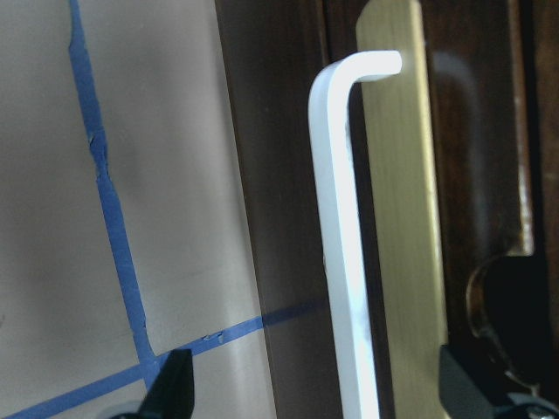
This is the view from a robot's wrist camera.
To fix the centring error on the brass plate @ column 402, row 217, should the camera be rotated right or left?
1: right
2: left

1

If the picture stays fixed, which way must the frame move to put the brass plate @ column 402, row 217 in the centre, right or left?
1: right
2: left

1

